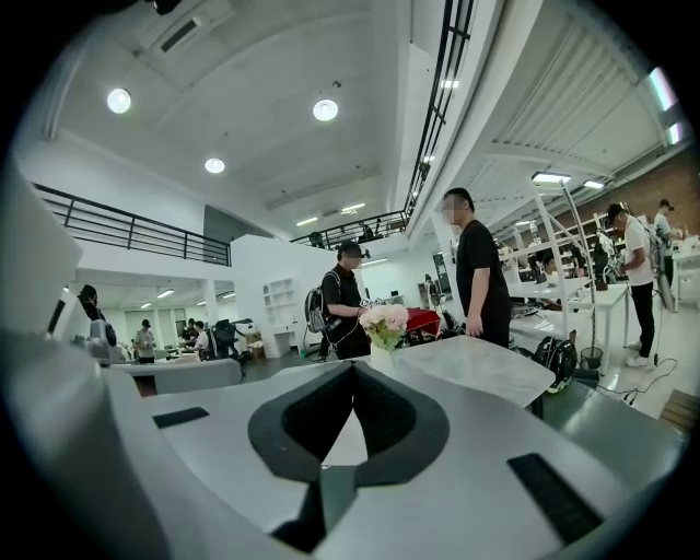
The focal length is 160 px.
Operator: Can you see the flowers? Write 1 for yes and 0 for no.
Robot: 1
